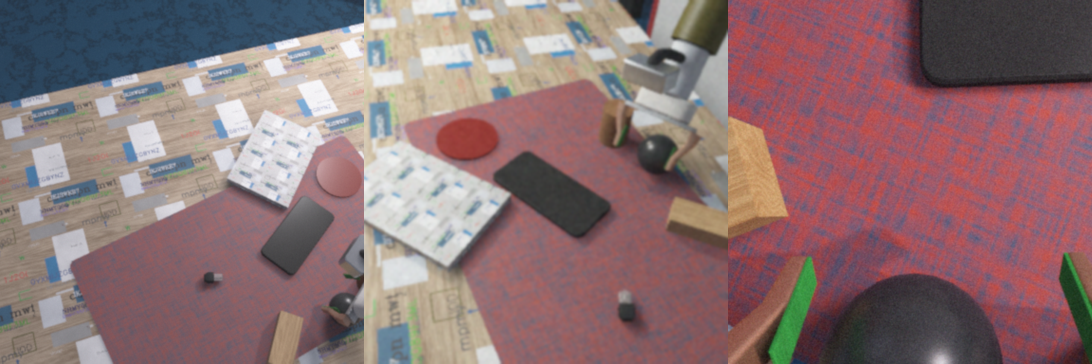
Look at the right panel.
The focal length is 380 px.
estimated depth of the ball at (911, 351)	10 cm
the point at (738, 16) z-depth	18 cm
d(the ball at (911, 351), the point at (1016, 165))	8 cm
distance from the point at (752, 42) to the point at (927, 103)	9 cm
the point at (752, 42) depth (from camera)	17 cm
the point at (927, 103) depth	16 cm
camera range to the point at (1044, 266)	15 cm
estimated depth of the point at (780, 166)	17 cm
